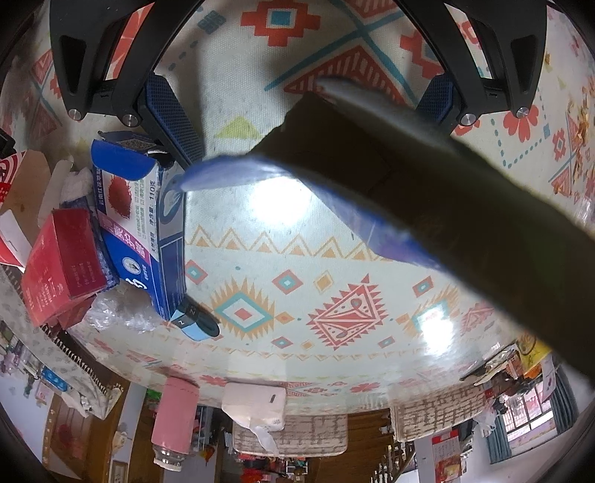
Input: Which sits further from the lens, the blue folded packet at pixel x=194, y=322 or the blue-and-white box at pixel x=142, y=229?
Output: The blue folded packet
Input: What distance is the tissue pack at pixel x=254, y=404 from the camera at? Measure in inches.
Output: Roughly 10.2 in
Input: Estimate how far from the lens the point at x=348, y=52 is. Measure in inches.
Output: Roughly 3.2 in
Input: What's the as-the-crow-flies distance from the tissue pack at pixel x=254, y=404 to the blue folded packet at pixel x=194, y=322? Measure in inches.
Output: Roughly 7.6 in
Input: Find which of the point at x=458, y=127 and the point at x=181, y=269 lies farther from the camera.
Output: The point at x=181, y=269
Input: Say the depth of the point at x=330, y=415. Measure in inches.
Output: Roughly 25.3 in
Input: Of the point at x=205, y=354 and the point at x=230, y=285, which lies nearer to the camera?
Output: The point at x=230, y=285
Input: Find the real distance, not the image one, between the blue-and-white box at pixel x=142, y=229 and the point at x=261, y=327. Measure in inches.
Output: Roughly 5.6 in
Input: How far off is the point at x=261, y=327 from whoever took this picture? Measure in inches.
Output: Roughly 7.8 in
